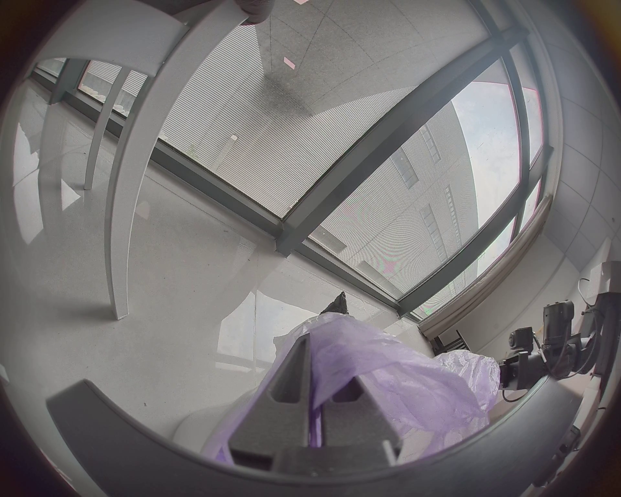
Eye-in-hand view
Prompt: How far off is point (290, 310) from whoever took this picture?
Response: 21 inches

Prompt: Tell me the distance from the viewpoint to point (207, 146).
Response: 21 inches

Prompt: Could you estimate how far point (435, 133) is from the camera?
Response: 24 inches

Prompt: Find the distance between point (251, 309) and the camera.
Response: 17 inches

